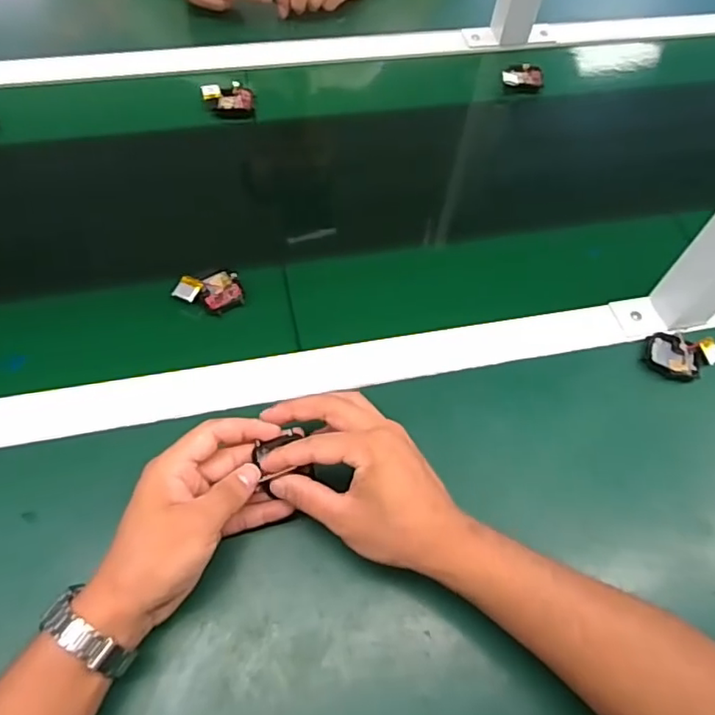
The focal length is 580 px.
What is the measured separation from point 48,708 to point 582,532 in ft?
1.154

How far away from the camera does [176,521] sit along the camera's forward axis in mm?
337

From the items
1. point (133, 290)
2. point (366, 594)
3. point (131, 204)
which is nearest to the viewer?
point (366, 594)

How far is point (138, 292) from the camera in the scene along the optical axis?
0.496 m

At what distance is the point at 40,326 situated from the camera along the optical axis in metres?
0.498

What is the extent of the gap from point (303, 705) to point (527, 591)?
0.508 feet

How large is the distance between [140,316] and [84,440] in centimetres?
11.9

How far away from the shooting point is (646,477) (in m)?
0.452

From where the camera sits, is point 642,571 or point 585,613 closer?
point 585,613

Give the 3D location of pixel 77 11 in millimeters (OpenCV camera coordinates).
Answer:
(-347, -429, 724)

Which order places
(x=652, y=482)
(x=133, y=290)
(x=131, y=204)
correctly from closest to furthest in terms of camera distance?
(x=652, y=482) → (x=133, y=290) → (x=131, y=204)

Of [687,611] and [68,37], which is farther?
[68,37]

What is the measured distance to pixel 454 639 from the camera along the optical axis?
0.383m

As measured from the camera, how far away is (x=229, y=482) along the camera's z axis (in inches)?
14.76

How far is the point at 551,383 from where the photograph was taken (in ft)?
1.587

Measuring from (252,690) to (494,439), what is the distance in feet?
0.802

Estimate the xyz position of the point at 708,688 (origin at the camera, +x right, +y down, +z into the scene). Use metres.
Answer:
(0.186, 0.176, 0.309)

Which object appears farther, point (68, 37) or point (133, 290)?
point (68, 37)

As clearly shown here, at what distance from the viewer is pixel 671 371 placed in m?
0.485

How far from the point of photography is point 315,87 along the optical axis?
3.546ft

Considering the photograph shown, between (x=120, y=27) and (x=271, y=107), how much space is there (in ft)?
1.237

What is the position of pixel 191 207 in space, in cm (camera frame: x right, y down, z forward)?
(-30.5, -27.6, 107.5)

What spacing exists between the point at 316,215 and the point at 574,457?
2.568 ft
